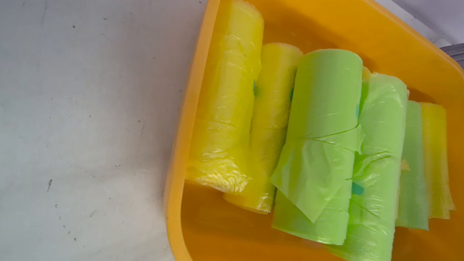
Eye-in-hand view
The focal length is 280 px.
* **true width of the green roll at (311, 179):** 49mm.
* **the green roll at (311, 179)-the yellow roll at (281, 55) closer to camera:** The green roll.
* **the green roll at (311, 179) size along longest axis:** 125mm.
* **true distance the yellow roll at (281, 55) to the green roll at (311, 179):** 103mm.
